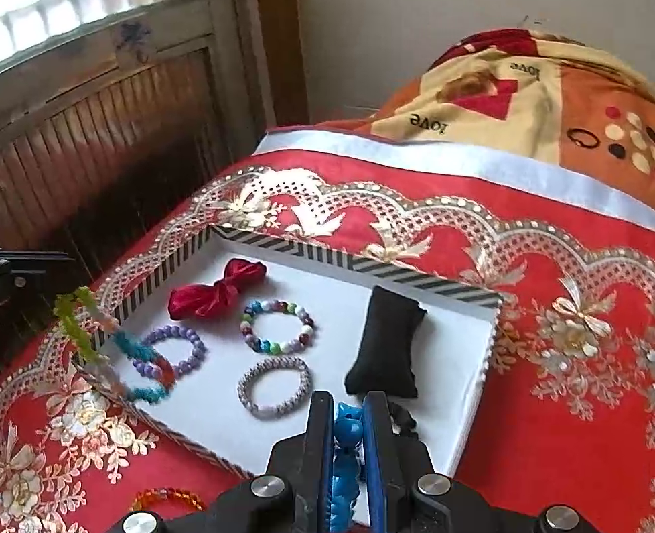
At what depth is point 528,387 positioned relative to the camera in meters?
0.302

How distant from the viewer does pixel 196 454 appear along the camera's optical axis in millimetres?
282

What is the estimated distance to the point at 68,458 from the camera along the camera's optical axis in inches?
10.94

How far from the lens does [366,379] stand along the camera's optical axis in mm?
297

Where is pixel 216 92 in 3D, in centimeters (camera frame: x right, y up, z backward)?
(-21.3, 33.8, -72.8)

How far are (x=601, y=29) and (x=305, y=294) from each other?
670 mm

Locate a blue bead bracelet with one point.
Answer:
(345,468)

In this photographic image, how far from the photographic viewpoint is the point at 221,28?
67.6 centimetres

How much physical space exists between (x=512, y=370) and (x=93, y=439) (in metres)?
0.367

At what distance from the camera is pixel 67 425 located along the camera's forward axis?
305mm

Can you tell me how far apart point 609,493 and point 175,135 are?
776 mm

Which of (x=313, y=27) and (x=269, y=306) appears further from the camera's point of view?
(x=313, y=27)

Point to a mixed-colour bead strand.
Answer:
(114, 354)

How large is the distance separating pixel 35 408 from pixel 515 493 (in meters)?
0.436

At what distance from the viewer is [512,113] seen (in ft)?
1.644

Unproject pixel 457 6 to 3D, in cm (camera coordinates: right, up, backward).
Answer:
(23.2, 48.4, -62.6)

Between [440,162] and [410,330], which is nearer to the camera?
[410,330]

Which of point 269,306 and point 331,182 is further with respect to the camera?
point 331,182

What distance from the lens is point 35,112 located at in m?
0.427

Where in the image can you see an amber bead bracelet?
(168,493)
